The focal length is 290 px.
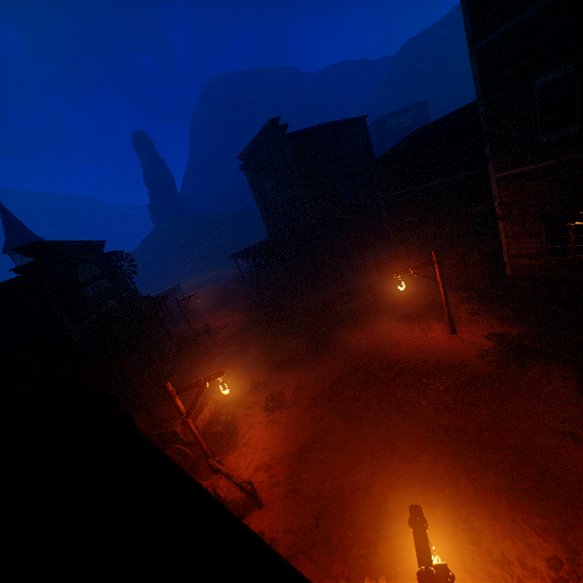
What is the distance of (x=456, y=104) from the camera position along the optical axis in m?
61.2

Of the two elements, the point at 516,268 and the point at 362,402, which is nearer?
the point at 362,402

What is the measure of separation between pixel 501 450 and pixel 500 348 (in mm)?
3905

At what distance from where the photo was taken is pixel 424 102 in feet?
163

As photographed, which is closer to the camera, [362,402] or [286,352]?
[362,402]

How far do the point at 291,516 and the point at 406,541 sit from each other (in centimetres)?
261

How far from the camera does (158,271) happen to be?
242ft

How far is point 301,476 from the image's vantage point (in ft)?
25.6

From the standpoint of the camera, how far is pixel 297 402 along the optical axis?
10789 mm

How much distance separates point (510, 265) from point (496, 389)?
549cm

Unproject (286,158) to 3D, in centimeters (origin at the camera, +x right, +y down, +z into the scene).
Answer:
(-39, -1037, 2280)

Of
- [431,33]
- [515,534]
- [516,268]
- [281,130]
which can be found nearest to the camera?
[515,534]

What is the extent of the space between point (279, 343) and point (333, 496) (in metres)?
9.43

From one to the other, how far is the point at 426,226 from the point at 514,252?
660cm

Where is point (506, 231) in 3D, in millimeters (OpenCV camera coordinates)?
(7933, -2197, 10734)

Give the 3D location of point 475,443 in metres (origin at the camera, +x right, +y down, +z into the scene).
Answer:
(4.39, 3.61, 6.94)

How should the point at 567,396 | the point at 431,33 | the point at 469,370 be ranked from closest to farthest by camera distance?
the point at 567,396, the point at 469,370, the point at 431,33

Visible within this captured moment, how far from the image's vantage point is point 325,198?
23781 mm

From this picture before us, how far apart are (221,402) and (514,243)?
12.9 m

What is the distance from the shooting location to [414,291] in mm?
15945

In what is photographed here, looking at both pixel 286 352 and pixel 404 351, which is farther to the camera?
pixel 286 352

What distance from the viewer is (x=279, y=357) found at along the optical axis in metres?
14.6

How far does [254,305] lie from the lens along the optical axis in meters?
24.9
